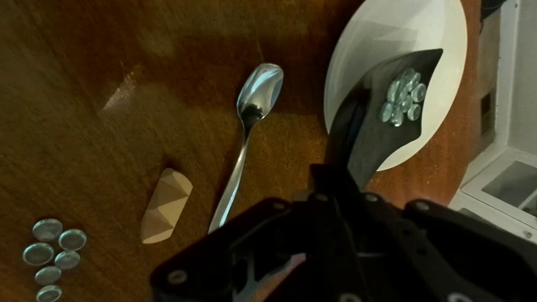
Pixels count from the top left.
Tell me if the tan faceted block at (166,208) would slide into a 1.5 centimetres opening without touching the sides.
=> Nope
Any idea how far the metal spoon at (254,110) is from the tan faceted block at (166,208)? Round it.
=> Roughly 12 centimetres
